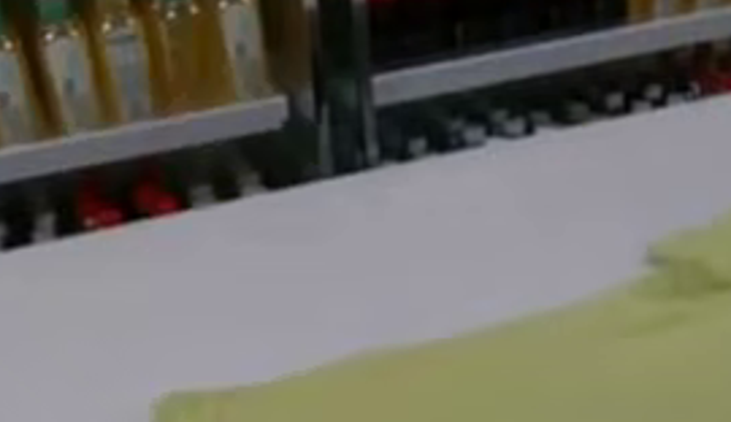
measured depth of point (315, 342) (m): 0.47
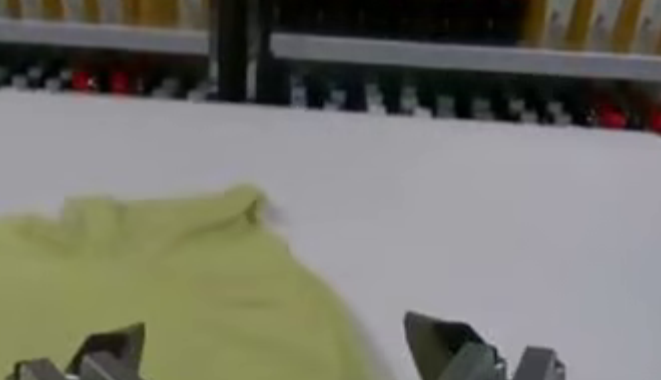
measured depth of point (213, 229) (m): 0.47
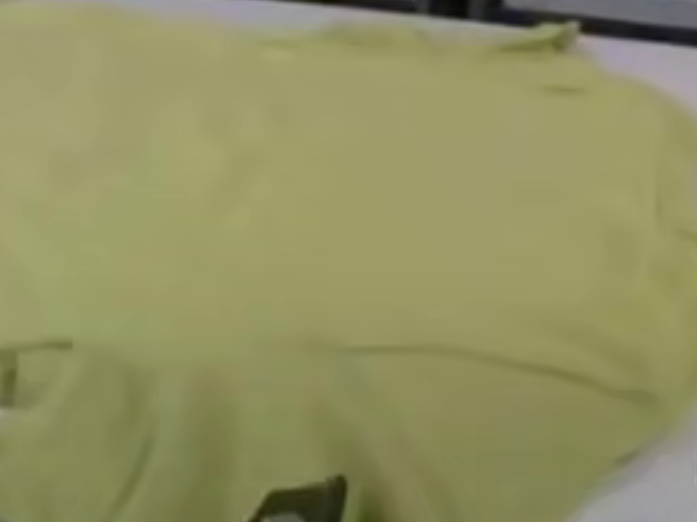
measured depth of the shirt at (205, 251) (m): 0.38
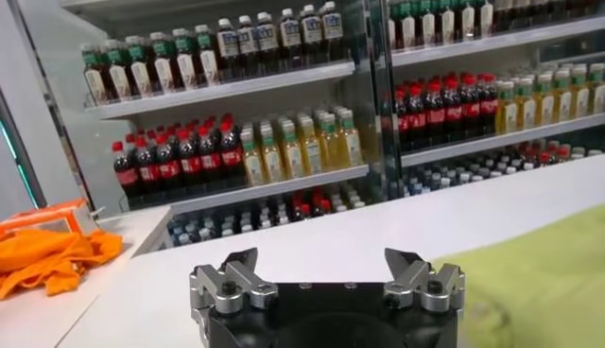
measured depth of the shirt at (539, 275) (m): 0.35
